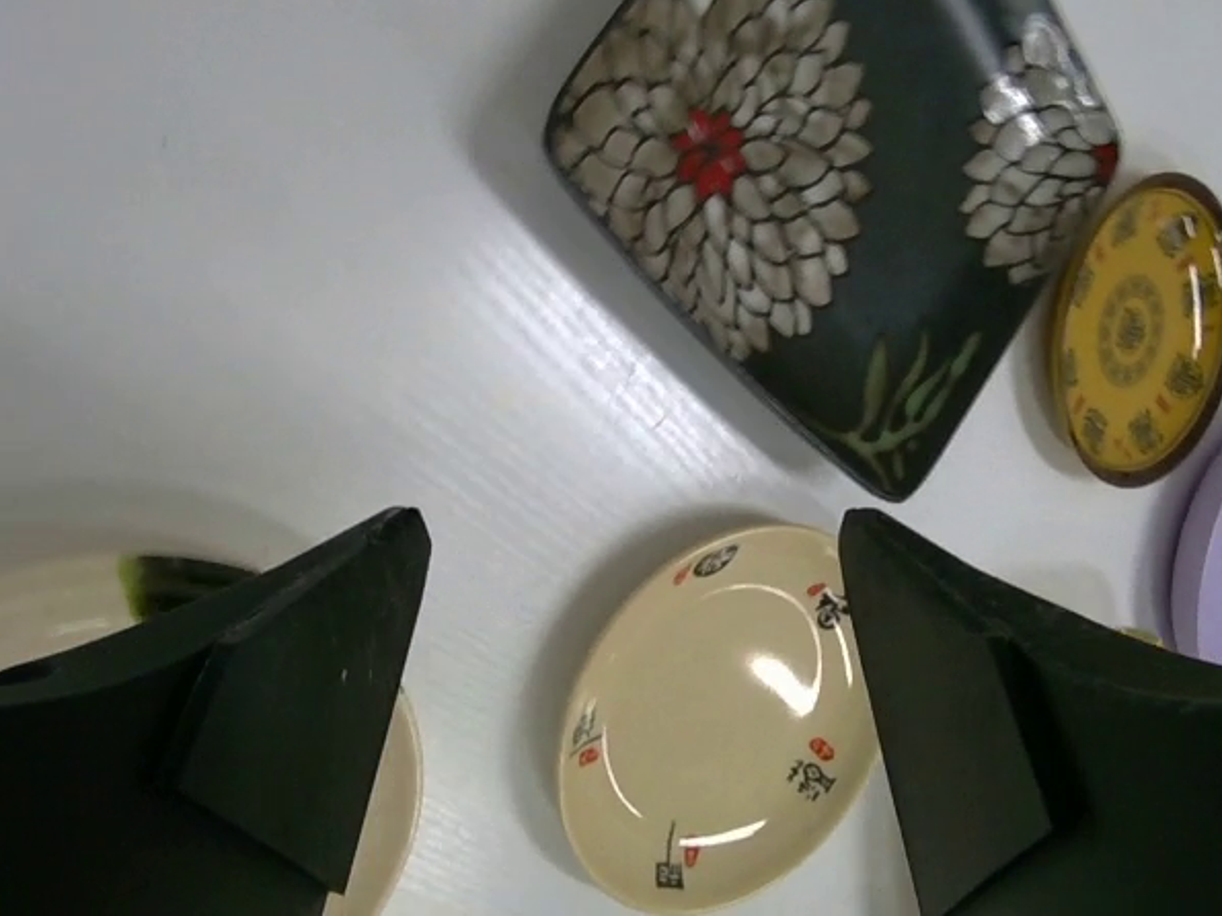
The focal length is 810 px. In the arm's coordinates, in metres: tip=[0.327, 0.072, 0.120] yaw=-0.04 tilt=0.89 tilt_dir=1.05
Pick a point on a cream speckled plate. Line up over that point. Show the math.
Cream speckled plate: pixel (721, 746)
Going straight down, the gripper lands at: (469, 451)
Error right in the picture ~ 0.093 m
Error up in the picture ~ -0.121 m
Picture right, in the arm's axes = (cos(yaw), sin(yaw)) = (cos(-0.04), sin(-0.04)) = (0.999, -0.040)
Picture up, in the arm's axes = (-sin(yaw), cos(yaw)) = (0.040, 0.999)
Move = error right * picture right + error up * picture up = 0.093 * (0.999, -0.040) + (-0.121) * (0.040, 0.999) = (0.088, -0.125) m
Goal = tip + move = (0.327, 0.072) + (0.088, -0.125) = (0.415, -0.053) m
Length of the move = sqrt(0.088**2 + (-0.125)**2) = 0.153 m
Already lined up (within 0.02 m)? 0.153 >= 0.02, so no
